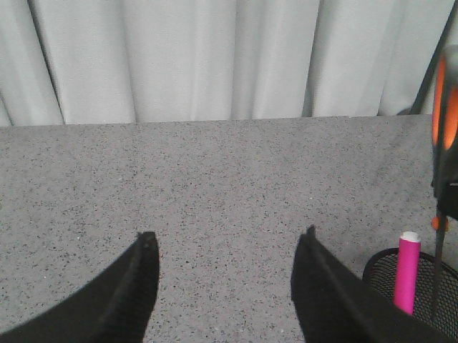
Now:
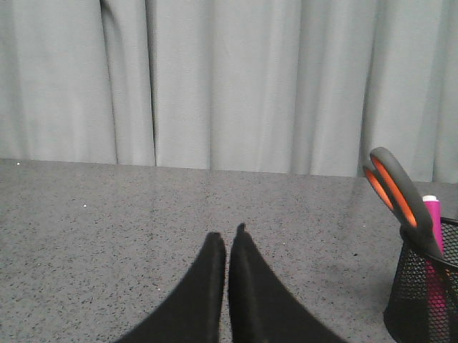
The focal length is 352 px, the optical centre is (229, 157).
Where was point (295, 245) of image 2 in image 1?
[239, 244]
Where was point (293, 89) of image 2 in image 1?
[231, 24]
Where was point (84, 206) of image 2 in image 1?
out of view
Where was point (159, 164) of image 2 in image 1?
[67, 121]
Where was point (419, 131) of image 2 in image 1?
[372, 67]
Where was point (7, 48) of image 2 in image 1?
out of view
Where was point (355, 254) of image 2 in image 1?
hidden
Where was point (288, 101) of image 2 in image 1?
[225, 39]
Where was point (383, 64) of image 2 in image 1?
out of view
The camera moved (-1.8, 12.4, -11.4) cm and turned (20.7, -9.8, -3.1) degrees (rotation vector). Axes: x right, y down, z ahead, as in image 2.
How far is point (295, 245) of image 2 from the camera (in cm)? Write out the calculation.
In image 1: (239, 244)
Lens distortion: small
With the camera's turn undone = (239, 244) rotated by (-20.7, 9.8, 3.1) degrees = (299, 406)
Shift in y = 406 - 245 = 161 px
Pixels from centre = 406 - 157 = 249 px
Depth = (focal length × move down - pixels from centre × move ahead) / shift = (352 × 12.4 - 249 × (-11.4)) / 161 = (4364.8 - (-2838.6)) / 161 = 7203.4 / 161 = 44.7 cm
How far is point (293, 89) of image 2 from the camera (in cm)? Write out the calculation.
In image 1: (231, 24)
Lens distortion: small
With the camera's turn undone = (231, 24) rotated by (-20.7, 9.8, 3.1) degrees = (294, 158)
Shift in y = 158 - 89 = 69 px
Pixels from centre = 158 - 157 = 1 px
Depth = (focal length × move down - pixels from centre × move ahead) / shift = (352 × 12.4 - 1 × (-11.4)) / 69 = (4364.8 - (-11.4)) / 69 = 4376.2 / 69 = 63.4 cm
